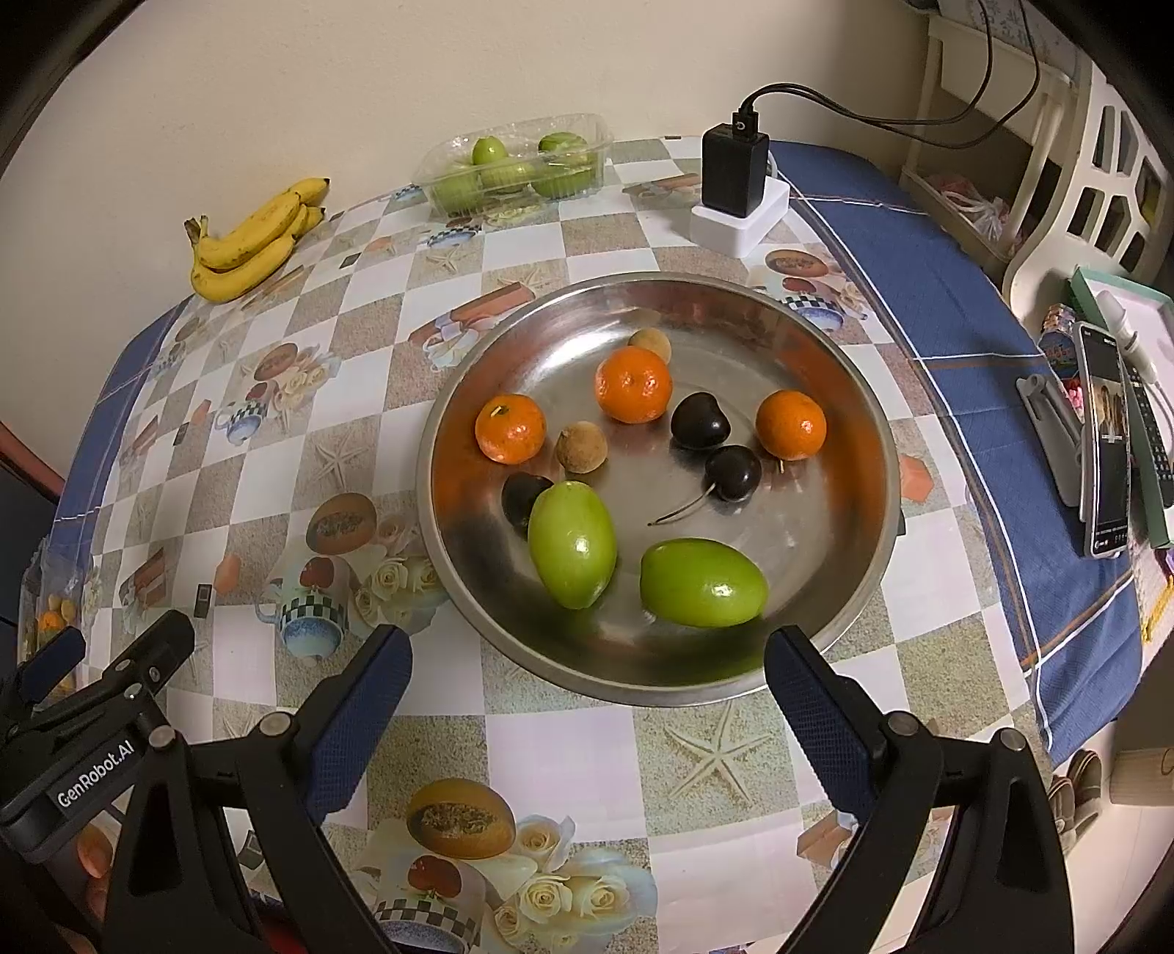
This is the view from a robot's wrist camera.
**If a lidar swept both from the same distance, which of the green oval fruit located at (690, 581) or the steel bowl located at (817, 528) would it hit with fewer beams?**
the green oval fruit

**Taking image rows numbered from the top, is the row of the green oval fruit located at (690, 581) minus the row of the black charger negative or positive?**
positive

